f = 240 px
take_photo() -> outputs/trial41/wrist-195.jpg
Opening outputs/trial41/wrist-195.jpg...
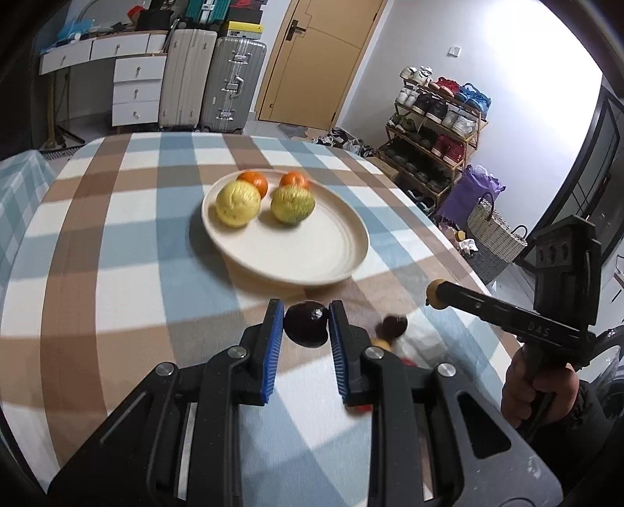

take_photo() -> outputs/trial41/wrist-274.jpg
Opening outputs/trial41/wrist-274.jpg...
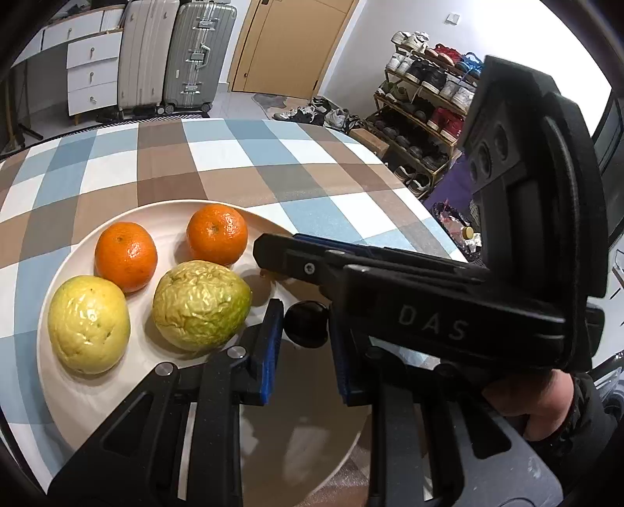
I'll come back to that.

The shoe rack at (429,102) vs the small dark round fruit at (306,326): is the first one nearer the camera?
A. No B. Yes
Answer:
A. No
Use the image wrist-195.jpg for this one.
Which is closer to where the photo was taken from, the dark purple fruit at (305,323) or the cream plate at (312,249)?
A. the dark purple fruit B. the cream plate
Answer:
A. the dark purple fruit
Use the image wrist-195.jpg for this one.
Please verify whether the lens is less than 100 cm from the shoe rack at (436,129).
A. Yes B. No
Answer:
B. No
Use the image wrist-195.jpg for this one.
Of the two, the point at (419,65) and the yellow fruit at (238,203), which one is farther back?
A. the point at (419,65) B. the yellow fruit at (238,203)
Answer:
A. the point at (419,65)
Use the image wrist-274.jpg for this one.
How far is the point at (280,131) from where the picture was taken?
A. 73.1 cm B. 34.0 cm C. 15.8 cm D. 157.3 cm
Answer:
B. 34.0 cm
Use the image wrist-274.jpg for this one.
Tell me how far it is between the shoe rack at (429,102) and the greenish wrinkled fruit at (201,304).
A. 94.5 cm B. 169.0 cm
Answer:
B. 169.0 cm
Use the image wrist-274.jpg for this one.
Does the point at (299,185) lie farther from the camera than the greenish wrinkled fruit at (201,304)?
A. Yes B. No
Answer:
A. Yes
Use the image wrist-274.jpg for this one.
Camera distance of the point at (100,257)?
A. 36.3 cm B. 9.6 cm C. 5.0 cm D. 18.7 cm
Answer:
B. 9.6 cm
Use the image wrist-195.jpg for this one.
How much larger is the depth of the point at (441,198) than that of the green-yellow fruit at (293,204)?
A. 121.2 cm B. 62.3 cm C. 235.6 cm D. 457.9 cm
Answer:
A. 121.2 cm
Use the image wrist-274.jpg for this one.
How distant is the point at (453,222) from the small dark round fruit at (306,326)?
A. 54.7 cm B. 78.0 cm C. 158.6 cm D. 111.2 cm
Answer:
B. 78.0 cm
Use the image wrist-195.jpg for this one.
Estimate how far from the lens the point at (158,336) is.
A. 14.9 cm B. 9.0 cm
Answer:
A. 14.9 cm
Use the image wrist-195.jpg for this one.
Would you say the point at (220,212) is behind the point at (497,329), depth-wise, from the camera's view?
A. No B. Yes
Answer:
A. No
